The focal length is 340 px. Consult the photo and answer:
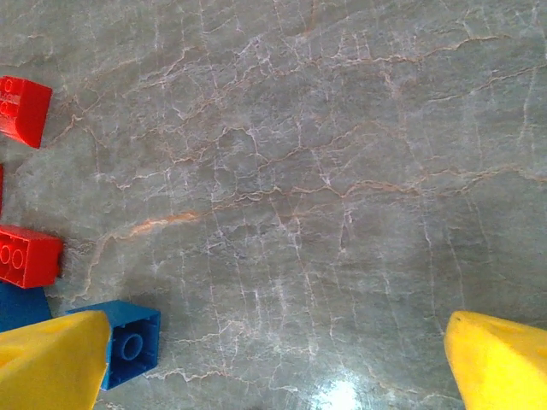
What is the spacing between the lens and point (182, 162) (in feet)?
0.618

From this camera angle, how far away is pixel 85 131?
23.1 centimetres

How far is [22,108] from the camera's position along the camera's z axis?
24.0 centimetres

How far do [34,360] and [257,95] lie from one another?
140mm

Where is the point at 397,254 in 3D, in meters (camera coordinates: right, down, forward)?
(0.048, 0.021, 0.134)

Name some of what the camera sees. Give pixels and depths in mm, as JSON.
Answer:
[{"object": "blue brick", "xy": [129, 342], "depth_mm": 176}]

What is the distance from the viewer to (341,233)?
5.70 inches

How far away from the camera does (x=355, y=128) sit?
0.145 meters

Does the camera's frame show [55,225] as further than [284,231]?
Yes

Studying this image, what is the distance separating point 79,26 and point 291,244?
0.758 feet

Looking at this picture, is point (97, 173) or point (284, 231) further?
point (97, 173)

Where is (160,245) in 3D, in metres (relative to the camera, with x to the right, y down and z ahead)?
(-0.067, 0.025, 0.192)

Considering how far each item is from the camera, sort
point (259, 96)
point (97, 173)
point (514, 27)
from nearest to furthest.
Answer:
point (514, 27), point (259, 96), point (97, 173)

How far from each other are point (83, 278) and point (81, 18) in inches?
7.38

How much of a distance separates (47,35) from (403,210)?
0.978ft

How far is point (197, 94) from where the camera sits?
18.7 centimetres

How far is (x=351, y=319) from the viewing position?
140mm

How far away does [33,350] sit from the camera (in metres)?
0.068
